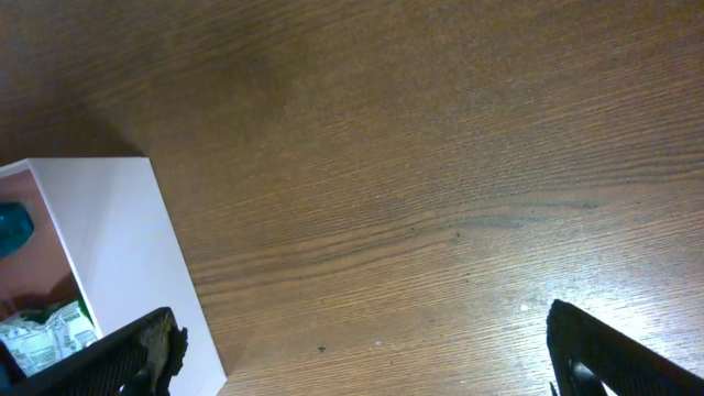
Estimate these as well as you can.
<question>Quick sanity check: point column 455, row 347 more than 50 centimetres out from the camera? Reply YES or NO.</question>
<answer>NO.</answer>
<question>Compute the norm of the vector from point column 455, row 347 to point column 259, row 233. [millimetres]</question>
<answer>170 millimetres.</answer>
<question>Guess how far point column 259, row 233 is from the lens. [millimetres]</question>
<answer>271 millimetres.</answer>
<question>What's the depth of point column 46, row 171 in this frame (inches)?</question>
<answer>7.4 inches.</answer>
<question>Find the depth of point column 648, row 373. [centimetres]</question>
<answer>6.2 centimetres.</answer>
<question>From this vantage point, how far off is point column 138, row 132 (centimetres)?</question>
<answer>27.2 centimetres.</answer>
